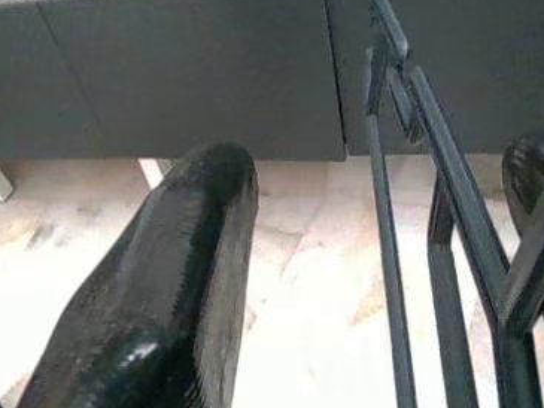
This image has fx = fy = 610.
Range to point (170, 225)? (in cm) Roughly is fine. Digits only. 7
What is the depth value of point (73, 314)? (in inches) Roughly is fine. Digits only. 3
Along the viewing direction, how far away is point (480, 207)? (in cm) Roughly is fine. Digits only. 10
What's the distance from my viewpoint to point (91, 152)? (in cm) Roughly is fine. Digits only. 89
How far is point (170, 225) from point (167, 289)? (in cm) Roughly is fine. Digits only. 1
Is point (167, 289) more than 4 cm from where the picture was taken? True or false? true
